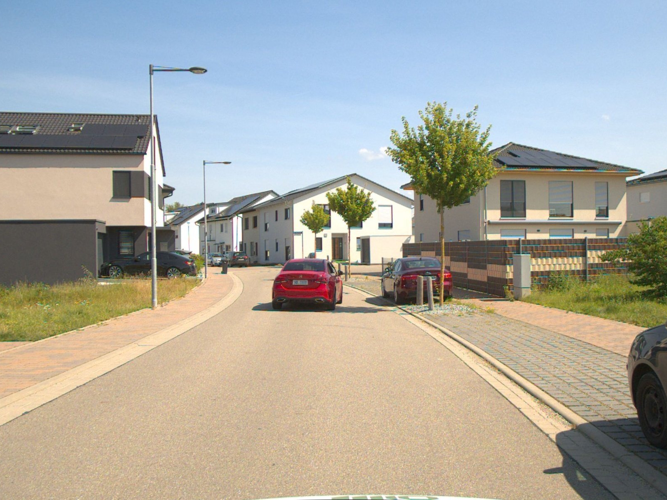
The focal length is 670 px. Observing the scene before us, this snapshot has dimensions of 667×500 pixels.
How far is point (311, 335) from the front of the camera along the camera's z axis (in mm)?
13131

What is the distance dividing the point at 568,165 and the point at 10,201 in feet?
102

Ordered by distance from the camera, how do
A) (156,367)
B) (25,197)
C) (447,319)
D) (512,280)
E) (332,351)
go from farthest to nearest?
(25,197) → (512,280) → (447,319) → (332,351) → (156,367)

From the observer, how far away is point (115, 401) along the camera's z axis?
23.1 ft

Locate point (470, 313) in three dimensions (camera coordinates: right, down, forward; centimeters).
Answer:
(350, 154, 1706)

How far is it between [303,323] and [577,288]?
10.5 metres

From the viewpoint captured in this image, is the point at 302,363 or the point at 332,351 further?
the point at 332,351

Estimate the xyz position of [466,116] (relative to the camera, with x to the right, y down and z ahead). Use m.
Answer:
(3.80, -3.61, 19.06)

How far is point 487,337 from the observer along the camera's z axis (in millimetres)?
12363

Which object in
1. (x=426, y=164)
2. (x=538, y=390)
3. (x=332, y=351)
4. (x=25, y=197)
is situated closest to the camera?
(x=538, y=390)

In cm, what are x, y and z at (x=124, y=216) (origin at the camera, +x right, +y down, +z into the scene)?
(-1109, -170, 3591)

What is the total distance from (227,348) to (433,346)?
352cm

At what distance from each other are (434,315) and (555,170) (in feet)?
82.7

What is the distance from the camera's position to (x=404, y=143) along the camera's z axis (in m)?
19.1

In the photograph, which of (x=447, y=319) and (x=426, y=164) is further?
(x=426, y=164)

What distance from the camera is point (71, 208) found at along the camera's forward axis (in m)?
35.5

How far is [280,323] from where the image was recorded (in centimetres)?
1525

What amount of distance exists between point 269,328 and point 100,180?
24.7 meters

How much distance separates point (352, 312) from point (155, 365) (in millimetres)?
9715

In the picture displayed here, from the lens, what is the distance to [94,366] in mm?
9046

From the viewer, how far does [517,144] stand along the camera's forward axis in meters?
44.6

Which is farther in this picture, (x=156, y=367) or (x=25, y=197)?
(x=25, y=197)

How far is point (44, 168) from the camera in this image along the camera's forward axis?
35.4 metres
